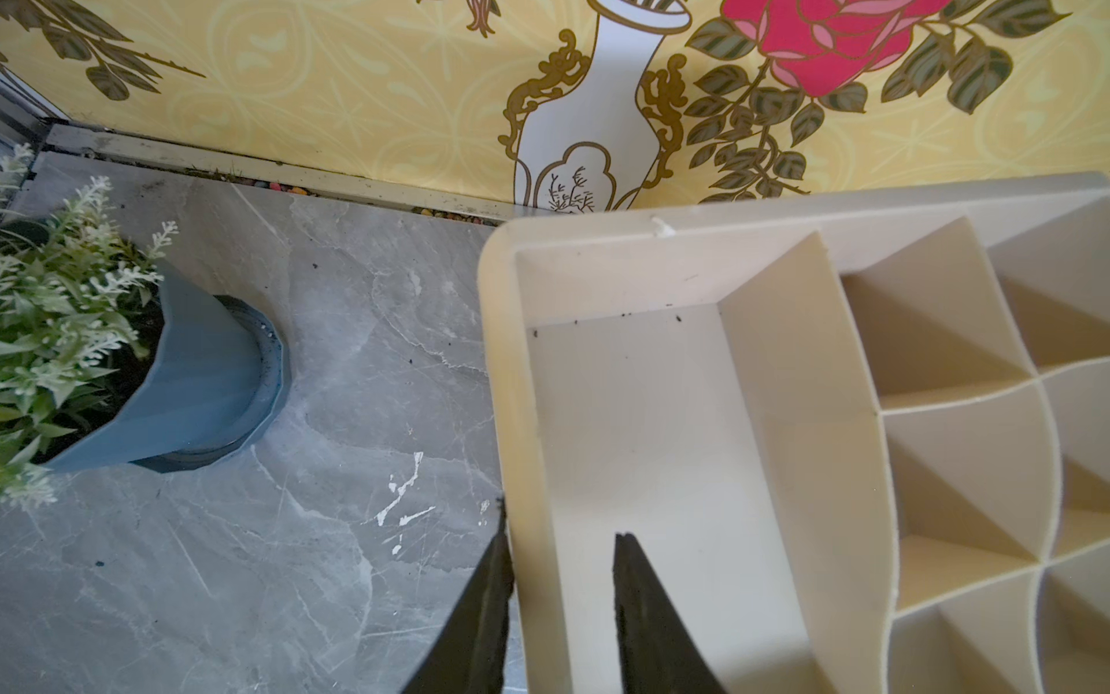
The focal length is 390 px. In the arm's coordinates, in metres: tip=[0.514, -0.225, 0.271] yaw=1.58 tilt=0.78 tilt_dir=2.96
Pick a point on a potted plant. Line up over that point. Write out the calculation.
Potted plant: at (121, 372)
Where the gripper would land: (558, 555)
Gap right in the image ≈ -0.208 m
Gap up in the image ≈ 0.064 m
Image right, in the arm's axes = (cos(yaw), sin(yaw)) = (cos(1.58), sin(1.58)) = (-0.009, 1.000)
Image up, in the arm's axes = (-sin(yaw), cos(yaw)) = (-1.000, -0.009)
Move = gap right × image right + gap up × image up = -0.208 × (-0.009, 1.000) + 0.064 × (-1.000, -0.009) = (-0.062, -0.209) m
Target = tip + move = (0.514, -0.225) + (-0.062, -0.209) = (0.452, -0.434) m
Length of the move = √((-0.062)² + (-0.209)²) = 0.218 m
Already lined up (within 0.02 m)? 0.218 ≥ 0.02, so no
